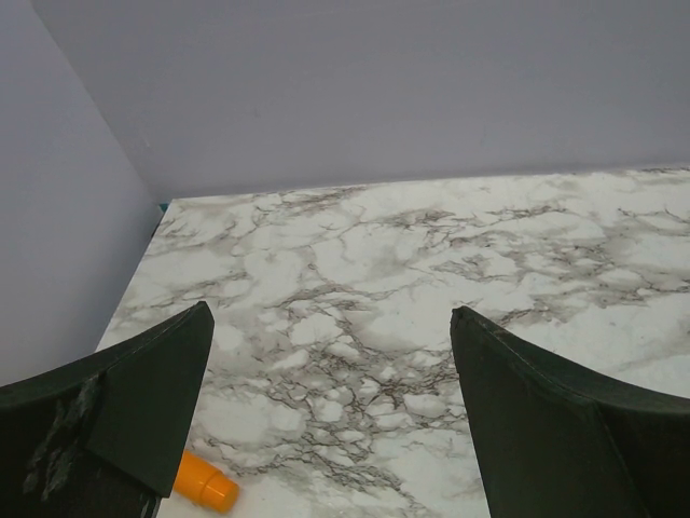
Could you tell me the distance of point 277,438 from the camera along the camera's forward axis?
0.400 meters

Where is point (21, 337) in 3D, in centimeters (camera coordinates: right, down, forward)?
(-34.4, 7.7, 43.9)

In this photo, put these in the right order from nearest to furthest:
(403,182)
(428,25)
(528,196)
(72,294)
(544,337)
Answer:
(544,337) < (428,25) < (72,294) < (528,196) < (403,182)

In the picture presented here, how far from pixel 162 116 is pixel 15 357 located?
1.139ft

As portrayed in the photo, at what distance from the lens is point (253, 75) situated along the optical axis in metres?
0.531

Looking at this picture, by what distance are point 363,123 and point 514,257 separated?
263 mm

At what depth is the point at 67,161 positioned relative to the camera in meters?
0.517

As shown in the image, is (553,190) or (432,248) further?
(553,190)

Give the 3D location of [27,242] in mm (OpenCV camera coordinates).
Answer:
(-348, -24, 454)

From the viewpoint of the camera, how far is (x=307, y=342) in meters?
0.466

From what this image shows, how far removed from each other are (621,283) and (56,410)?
524 mm

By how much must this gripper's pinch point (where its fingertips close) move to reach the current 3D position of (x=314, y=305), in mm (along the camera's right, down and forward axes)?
(-33, 30, 349)

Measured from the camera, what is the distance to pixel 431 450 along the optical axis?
1.226 feet

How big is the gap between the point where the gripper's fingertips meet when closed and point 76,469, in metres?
0.088

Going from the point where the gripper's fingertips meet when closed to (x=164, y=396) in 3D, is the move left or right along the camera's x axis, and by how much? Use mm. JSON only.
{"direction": "left", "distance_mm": 42}

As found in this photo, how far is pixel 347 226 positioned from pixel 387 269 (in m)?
0.098

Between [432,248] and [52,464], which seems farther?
[432,248]

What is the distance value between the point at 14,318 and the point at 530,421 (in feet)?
1.699

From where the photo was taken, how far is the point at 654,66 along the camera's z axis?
48.9cm

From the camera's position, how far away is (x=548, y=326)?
0.439 m

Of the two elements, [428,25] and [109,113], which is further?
[109,113]

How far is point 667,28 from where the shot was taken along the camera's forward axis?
18.13 inches

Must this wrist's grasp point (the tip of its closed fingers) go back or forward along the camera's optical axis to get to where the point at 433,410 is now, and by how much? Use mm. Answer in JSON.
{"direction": "forward", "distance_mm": 248}

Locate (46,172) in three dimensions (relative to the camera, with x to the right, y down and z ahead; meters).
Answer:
(-0.350, -0.107, 0.485)

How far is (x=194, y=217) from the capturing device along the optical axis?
2.103 feet

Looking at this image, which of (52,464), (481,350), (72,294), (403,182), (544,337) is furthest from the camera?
(403,182)

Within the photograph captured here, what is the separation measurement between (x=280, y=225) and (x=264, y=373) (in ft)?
0.760
